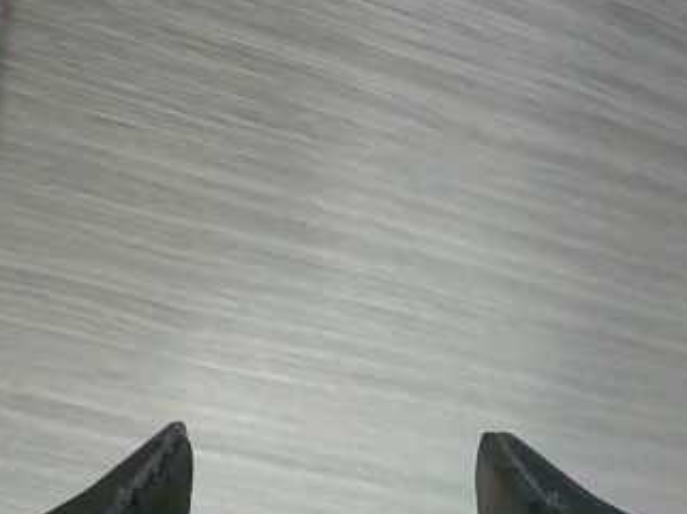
- distance camera to the surface at (439,133): 31.6cm.
- distance camera to the surface at (482,61): 31.4cm.
- distance camera to the surface at (54,204): 29.8cm.
- distance camera to the surface at (54,159): 29.5cm.
- distance camera to the surface at (114,461): 31.6cm.
- distance camera to the surface at (112,221): 30.2cm.
